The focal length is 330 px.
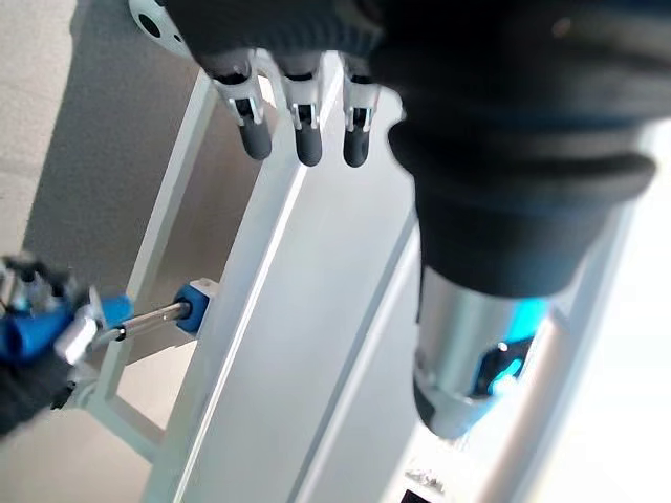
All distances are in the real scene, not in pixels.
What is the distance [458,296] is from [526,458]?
9.39 inches

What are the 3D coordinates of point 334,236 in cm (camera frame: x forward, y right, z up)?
(29.8, -0.7, 3.0)

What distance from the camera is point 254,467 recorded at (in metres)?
0.312

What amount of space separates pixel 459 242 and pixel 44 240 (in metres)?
0.678

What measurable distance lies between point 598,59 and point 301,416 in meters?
0.311

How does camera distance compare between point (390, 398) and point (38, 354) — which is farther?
point (390, 398)

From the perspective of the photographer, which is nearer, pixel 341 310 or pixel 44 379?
pixel 44 379

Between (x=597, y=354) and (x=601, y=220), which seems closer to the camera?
(x=601, y=220)

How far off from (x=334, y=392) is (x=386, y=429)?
5.3 cm

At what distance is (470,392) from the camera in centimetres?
8.5

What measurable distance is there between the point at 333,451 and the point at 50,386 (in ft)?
0.698

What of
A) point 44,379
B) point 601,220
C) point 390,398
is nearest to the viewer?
point 601,220

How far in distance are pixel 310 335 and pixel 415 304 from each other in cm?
9.9

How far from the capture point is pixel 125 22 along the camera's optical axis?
510 millimetres

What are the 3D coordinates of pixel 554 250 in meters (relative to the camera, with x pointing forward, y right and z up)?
(0.062, 0.040, 0.003)

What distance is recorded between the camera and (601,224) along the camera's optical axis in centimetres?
6.0

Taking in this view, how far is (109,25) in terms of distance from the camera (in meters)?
0.496

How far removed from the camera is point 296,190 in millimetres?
309

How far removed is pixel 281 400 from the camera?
0.305 metres

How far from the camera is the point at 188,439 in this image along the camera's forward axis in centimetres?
33.5

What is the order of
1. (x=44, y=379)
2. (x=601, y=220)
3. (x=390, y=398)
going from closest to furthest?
(x=601, y=220)
(x=44, y=379)
(x=390, y=398)

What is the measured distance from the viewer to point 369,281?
0.942ft

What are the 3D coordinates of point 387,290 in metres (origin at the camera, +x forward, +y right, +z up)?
(0.283, 0.039, -0.019)
